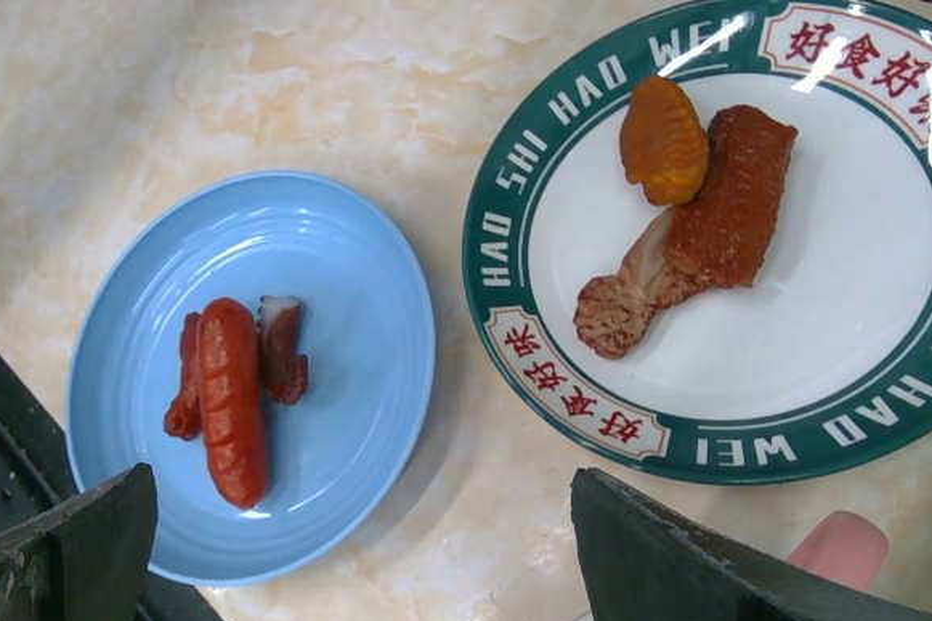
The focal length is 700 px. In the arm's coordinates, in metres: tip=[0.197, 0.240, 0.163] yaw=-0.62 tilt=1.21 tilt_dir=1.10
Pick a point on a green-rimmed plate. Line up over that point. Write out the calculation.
Green-rimmed plate: at (783, 377)
Going straight down, the gripper lands at: (504, 547)
Offset right in the image ≈ 0.110 m
Offset up in the image ≈ 0.056 m
Image right, in the arm's axes = (cos(yaw), sin(yaw)) = (cos(-0.62), sin(-0.62)) = (0.814, -0.581)
Image up, in the arm's axes = (-sin(yaw), cos(yaw)) = (0.581, 0.814)
Move = offset right * image right + offset up * image up = 0.110 * (0.814, -0.581) + 0.056 * (0.581, 0.814) = (0.122, -0.018) m
New position = tip + move = (0.197, 0.240) + (0.122, -0.018) = (0.319, 0.222) m
Distance to move = sqrt(0.122^2 + (-0.018)^2) = 0.123 m
Lined up before moving (within 0.02 m)? 0.123 >= 0.02, so no
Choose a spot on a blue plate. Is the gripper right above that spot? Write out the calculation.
Blue plate: at (273, 233)
Going straight down, the gripper lands at: (504, 547)
Offset right in the image ≈ -0.106 m
Offset up in the image ≈ 0.158 m
Image right, in the arm's axes = (cos(yaw), sin(yaw)) = (cos(-0.62), sin(-0.62)) = (0.814, -0.581)
Image up, in the arm's axes = (-sin(yaw), cos(yaw)) = (0.581, 0.814)
Move = offset right * image right + offset up * image up = -0.106 * (0.814, -0.581) + 0.158 * (0.581, 0.814) = (0.006, 0.190) m
New position = tip + move = (0.197, 0.240) + (0.006, 0.190) = (0.203, 0.430) m
Distance to move = sqrt(0.006^2 + 0.190^2) = 0.190 m
Lined up (within 0.02 m)? 0.190 >= 0.02, so no
